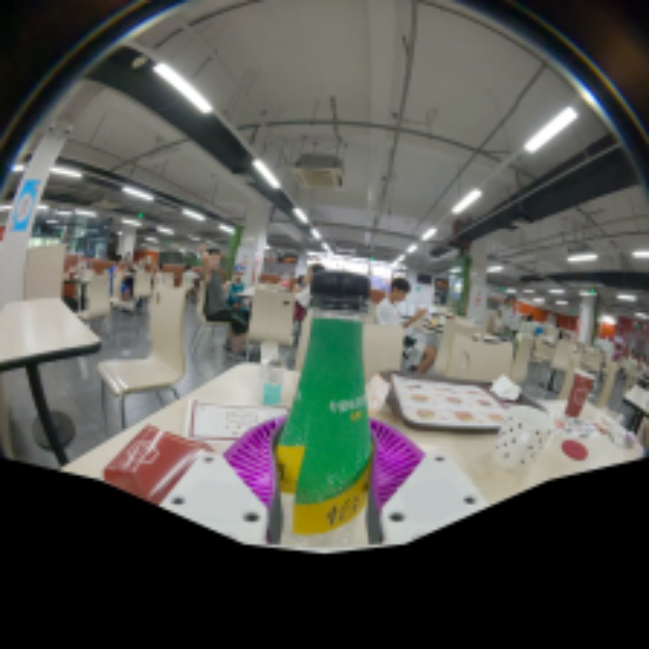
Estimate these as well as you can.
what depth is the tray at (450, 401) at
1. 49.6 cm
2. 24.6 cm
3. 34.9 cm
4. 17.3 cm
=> 1
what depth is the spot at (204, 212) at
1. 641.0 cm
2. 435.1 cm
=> 1
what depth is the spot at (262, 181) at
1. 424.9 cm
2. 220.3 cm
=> 1
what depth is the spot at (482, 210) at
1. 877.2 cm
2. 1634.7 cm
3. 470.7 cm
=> 3
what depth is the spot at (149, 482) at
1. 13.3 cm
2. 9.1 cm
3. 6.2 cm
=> 1
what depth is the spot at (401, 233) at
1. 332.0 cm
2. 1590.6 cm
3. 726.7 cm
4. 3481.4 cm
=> 3
